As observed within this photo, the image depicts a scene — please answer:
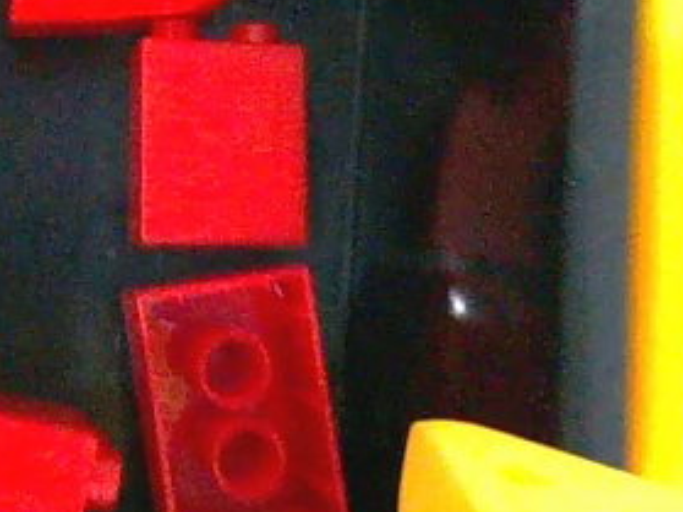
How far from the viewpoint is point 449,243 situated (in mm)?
164

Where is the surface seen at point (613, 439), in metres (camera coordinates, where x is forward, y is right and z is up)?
(0.133, 0.034, -0.023)

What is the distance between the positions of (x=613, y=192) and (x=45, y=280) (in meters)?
0.10

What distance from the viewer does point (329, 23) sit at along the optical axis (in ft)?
0.66

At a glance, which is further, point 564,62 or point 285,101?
point 285,101

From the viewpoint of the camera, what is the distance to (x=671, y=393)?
0.443ft

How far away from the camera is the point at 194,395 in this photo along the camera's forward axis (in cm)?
17.0

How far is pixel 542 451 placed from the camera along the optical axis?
8.9cm

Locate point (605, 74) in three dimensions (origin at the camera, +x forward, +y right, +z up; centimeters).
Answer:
(13.5, 3.5, 2.5)

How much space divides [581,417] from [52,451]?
0.08 metres

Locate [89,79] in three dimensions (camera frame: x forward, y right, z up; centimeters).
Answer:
(18.2, -5.0, 3.5)

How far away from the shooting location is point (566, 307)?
13.4 centimetres

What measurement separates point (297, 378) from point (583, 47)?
0.08m

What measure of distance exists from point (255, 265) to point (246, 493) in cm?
4.5

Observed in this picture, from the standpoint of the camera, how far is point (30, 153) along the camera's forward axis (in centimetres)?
17.8

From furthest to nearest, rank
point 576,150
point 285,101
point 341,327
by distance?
point 341,327
point 285,101
point 576,150

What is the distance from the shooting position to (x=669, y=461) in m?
0.14

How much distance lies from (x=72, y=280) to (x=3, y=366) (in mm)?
21

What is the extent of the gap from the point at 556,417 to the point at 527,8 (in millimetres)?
58

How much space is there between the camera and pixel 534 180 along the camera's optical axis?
0.466ft

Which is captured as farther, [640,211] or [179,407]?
[179,407]

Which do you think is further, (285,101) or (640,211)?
(285,101)

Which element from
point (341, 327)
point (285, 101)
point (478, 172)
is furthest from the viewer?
point (341, 327)
